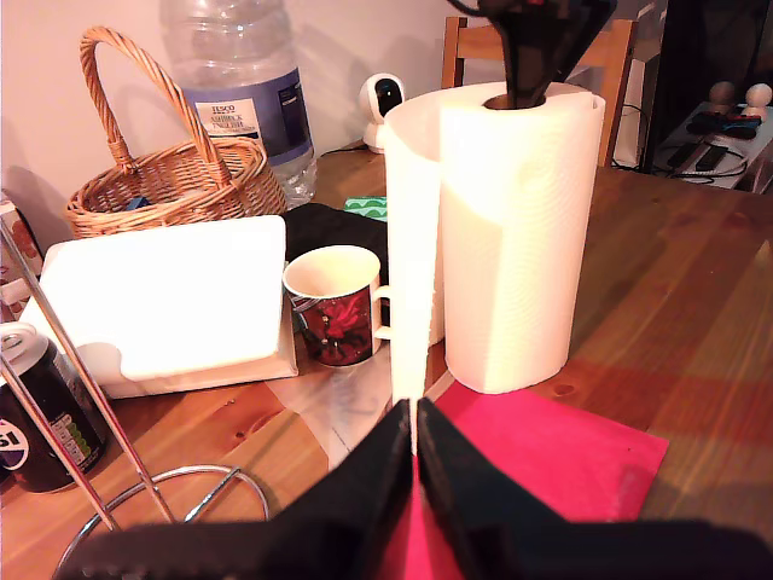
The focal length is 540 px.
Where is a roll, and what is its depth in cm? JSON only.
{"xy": [515, 241], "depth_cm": 35.6}
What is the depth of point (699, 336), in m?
0.461
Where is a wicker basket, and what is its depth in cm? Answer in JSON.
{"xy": [170, 168], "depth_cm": 66.0}
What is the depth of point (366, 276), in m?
0.482
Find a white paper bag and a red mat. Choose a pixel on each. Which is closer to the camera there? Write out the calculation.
White paper bag: at (182, 302), depth ≈ 44.6 cm
Red mat: at (544, 447), depth ≈ 37.9 cm
Compare the depths: 37.9 < 44.6
Closer: red mat
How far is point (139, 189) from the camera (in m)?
0.643
